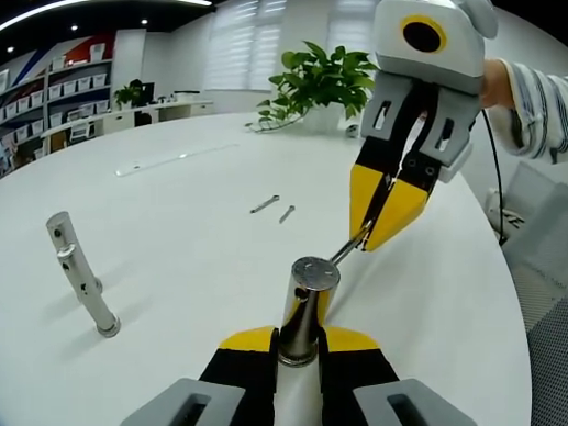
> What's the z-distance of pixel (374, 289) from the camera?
Close to 16.8 centimeters.
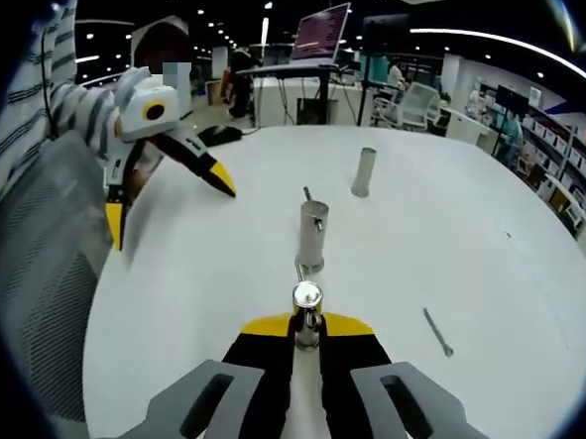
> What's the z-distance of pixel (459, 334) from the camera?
Close to 12.1 centimeters.
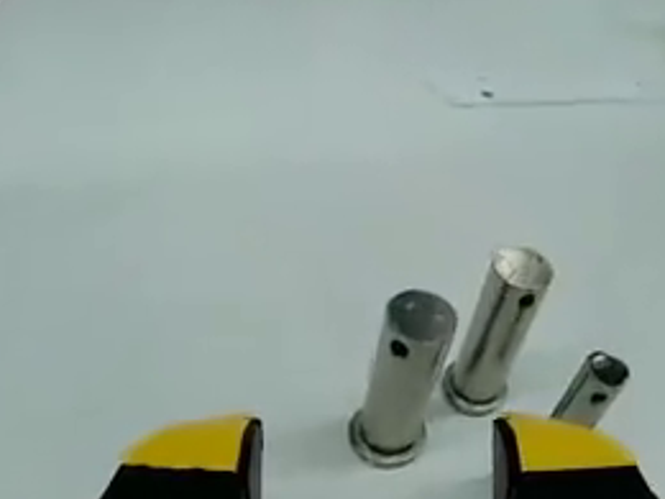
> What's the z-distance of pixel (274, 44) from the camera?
Close to 46.6 centimeters.
